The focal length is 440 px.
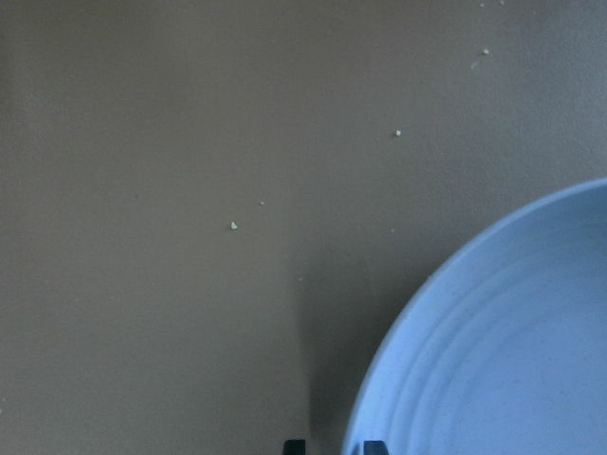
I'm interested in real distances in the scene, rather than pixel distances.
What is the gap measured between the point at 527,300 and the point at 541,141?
0.064 meters

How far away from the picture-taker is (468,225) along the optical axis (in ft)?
0.574

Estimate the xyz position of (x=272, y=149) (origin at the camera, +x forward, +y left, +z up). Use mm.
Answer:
(172, 12, 31)

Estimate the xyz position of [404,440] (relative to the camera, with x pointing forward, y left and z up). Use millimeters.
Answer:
(162, -37, -77)

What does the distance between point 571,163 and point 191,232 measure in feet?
0.507

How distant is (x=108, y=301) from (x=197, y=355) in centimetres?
3.9

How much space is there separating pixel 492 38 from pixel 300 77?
8.0cm

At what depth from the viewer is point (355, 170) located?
17.3cm

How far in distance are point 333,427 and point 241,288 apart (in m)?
0.064

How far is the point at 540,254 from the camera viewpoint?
0.168 metres

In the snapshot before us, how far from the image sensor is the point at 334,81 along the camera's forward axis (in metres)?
0.174

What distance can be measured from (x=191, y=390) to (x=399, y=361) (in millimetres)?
79

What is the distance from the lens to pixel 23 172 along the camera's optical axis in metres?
0.166

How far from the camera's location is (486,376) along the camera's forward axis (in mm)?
168

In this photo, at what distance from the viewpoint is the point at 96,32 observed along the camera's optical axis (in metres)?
0.169

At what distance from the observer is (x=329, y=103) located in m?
0.174

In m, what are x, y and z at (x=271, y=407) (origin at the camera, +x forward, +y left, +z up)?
(0.168, 0.012, -0.068)

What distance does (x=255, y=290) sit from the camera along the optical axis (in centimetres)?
17.0
